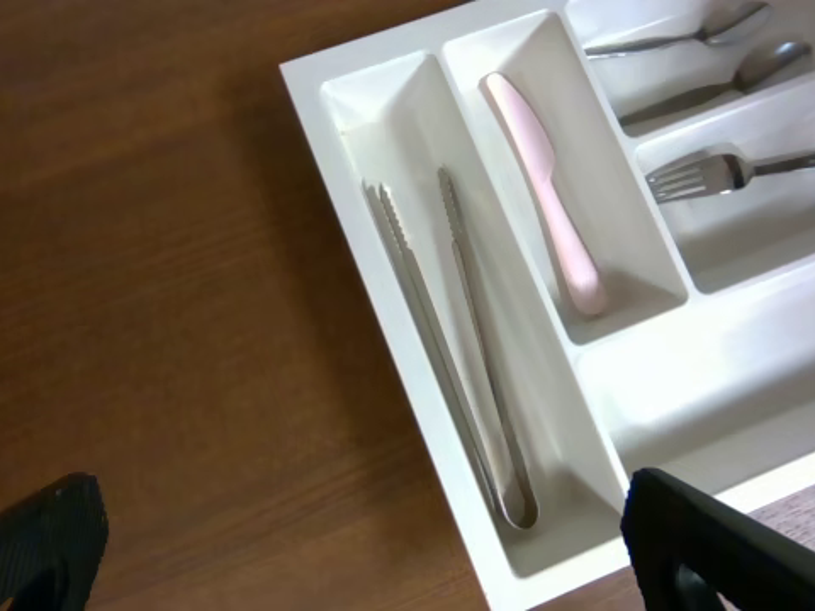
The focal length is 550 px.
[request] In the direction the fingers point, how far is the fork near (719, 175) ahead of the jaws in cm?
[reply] 29.5
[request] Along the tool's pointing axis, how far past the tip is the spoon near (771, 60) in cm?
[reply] 34.4
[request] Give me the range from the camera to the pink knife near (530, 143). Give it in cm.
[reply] 37.0
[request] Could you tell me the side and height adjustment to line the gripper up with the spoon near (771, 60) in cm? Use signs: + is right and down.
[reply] [27.9, -5.9]
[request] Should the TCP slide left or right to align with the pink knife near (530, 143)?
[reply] right
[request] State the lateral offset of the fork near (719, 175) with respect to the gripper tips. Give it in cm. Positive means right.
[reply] 23.3
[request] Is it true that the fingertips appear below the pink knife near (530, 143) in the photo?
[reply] yes
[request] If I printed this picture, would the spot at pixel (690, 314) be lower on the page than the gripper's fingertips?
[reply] no
